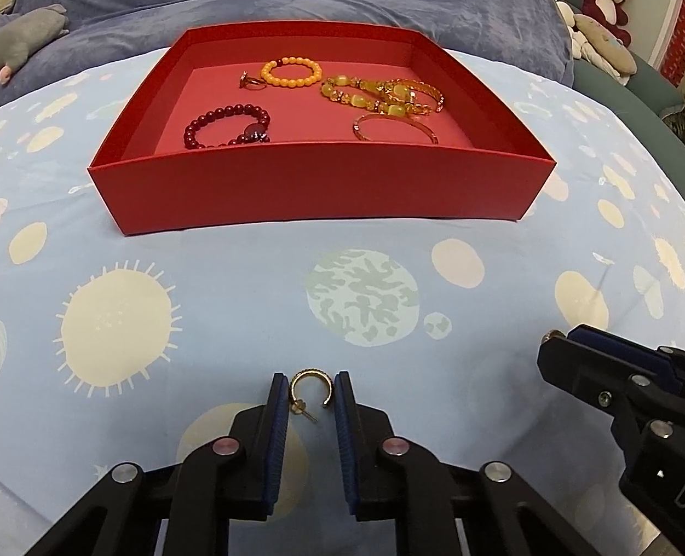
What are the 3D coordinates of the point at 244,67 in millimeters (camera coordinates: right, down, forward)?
(-93, -214, 282)

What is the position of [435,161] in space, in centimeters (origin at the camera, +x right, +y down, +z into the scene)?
(4.4, -5.5, 14.9)

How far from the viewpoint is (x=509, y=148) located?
7.69 inches

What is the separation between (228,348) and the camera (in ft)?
0.429

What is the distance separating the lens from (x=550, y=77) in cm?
83.7

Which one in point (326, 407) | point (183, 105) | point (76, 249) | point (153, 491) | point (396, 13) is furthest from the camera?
point (396, 13)

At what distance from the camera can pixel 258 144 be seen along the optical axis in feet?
0.418

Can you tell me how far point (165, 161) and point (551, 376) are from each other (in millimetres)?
179

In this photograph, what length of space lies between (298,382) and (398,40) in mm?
347

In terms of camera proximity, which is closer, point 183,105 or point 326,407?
point 326,407

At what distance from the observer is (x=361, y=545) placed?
94 mm

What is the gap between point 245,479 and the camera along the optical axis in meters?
0.067

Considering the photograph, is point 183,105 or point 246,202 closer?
point 246,202

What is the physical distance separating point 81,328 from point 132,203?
6.6 cm

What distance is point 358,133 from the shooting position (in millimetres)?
222

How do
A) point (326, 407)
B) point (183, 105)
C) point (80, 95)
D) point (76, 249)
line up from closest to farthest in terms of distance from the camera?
1. point (326, 407)
2. point (76, 249)
3. point (183, 105)
4. point (80, 95)

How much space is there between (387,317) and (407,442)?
73 millimetres

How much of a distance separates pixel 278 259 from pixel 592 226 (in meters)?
0.241

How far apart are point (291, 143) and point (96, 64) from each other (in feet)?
2.877

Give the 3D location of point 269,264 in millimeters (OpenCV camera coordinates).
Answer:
(-34, -6, 156)

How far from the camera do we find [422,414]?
0.412 ft

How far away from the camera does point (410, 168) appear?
151 mm

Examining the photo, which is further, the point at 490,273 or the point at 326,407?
the point at 490,273
